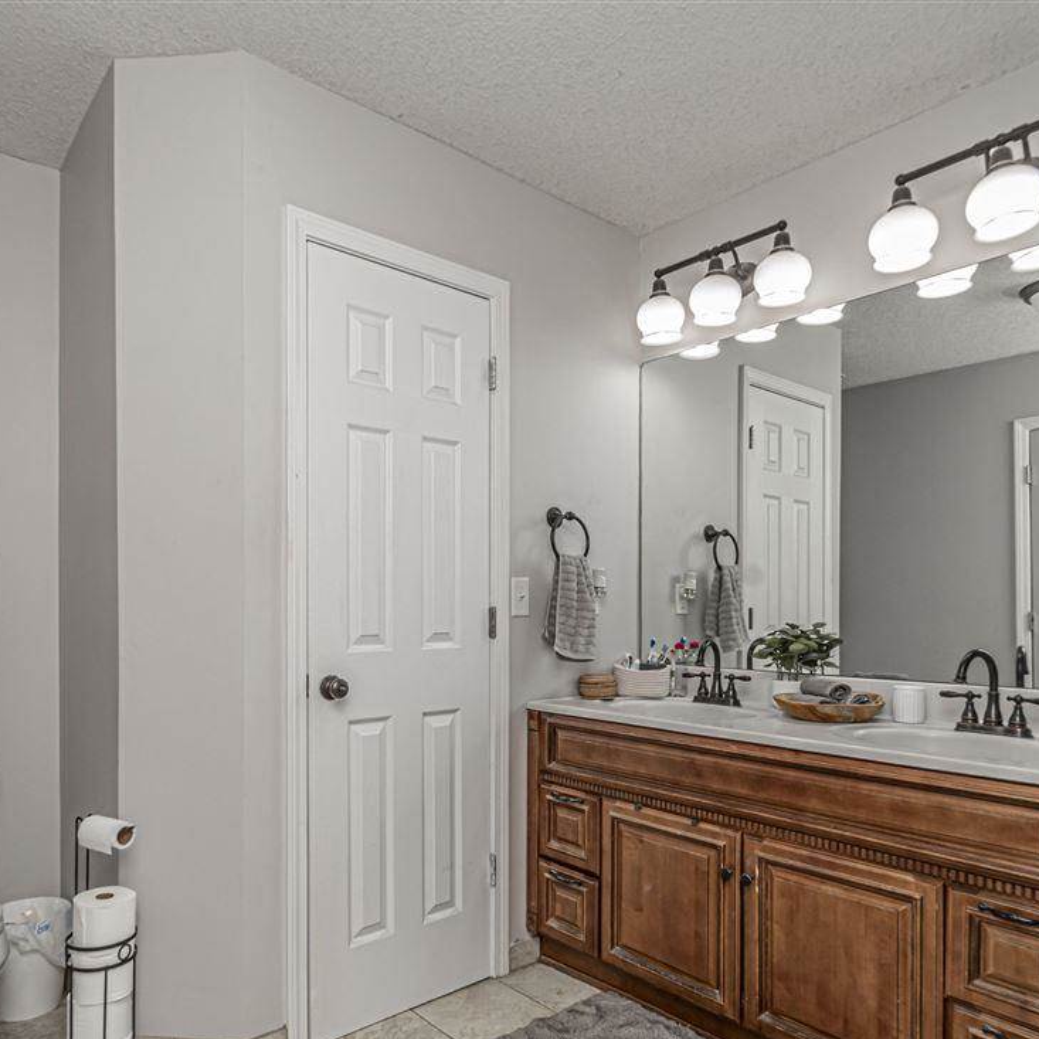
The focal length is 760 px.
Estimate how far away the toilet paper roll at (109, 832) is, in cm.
173.1
